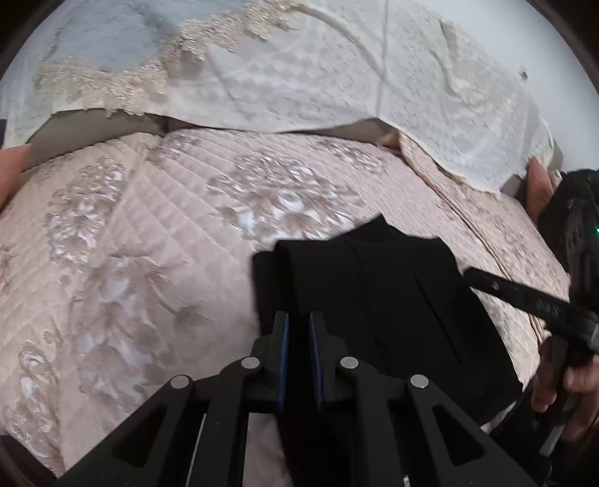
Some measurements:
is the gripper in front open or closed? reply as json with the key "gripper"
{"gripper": "open"}

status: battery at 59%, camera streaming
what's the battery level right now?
59%

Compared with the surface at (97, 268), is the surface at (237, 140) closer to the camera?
no

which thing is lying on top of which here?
black fabric on the pink quilted cover

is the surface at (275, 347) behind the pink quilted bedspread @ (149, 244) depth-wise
no

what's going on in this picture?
a gripper is reaching toward a piece of black fabric on a pale pink quilted cover with a floral pattern, with a white lacy cloth draped behind and a hand holding another black device at the right.

